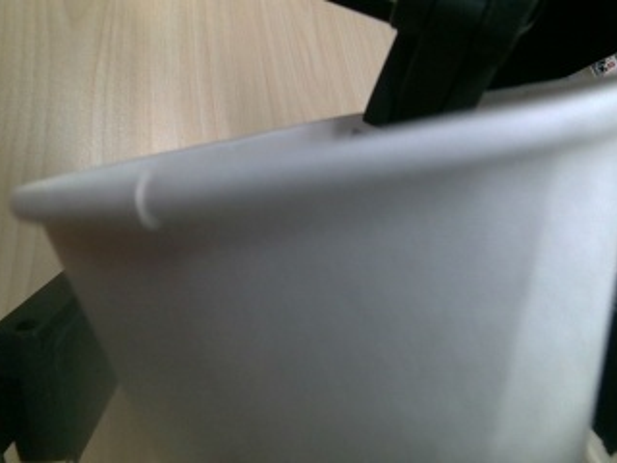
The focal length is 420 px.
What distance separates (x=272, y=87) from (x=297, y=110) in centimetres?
2.4

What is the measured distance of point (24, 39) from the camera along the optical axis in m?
0.17

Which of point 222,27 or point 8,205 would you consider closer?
point 8,205

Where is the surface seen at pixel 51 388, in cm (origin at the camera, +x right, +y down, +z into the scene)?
(-4.0, 2.5, 6.3)

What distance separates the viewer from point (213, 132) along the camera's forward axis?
0.751ft

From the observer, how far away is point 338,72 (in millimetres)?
361

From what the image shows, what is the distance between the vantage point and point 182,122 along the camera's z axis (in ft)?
0.71

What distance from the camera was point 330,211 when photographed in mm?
49

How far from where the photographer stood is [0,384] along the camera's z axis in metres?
0.06

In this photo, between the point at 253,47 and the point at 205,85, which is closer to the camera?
the point at 205,85

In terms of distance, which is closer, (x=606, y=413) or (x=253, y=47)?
(x=606, y=413)

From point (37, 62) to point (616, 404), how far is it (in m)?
0.22

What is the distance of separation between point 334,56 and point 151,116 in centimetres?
21.4

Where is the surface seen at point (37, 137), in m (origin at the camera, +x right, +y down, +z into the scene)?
(-0.107, -0.037, 0.160)

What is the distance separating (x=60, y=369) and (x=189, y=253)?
1.27 inches

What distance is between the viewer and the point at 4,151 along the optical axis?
0.15m

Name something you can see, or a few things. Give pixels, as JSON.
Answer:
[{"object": "cup", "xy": [344, 290]}]

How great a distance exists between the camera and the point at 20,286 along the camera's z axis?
0.14 metres
